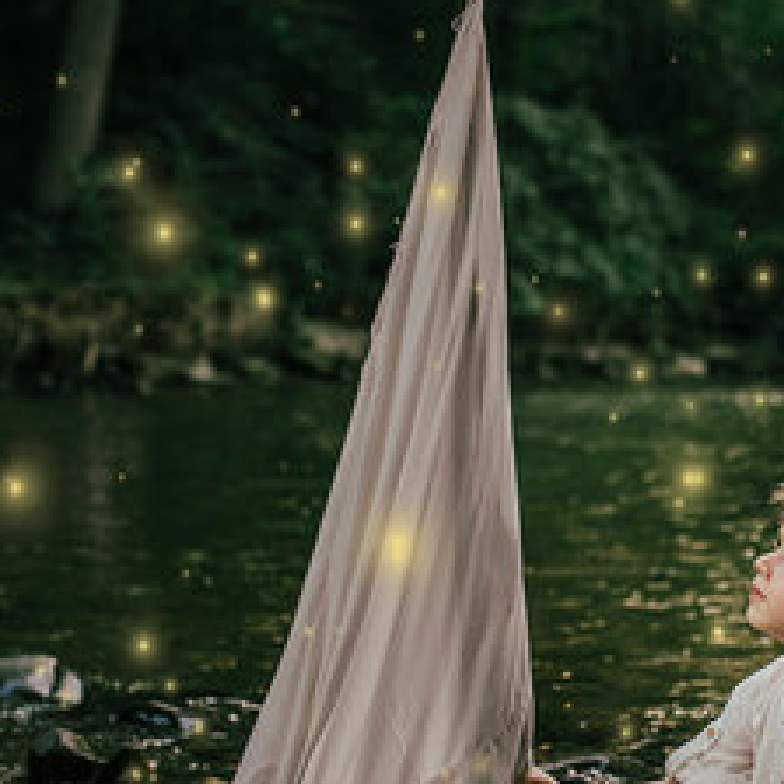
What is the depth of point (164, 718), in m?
5.12
